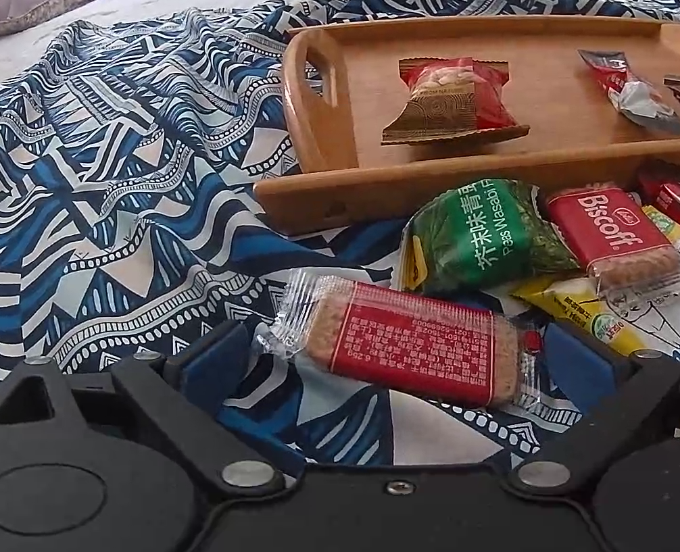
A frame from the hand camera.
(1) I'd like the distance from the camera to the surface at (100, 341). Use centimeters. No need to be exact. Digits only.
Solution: 16
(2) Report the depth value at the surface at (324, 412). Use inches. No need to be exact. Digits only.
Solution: 5
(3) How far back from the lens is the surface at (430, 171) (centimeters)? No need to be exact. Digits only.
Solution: 19
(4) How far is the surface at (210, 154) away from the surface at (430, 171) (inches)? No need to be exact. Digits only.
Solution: 5
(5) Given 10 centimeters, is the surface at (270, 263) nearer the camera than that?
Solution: No
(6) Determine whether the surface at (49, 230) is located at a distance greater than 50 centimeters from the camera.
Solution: No
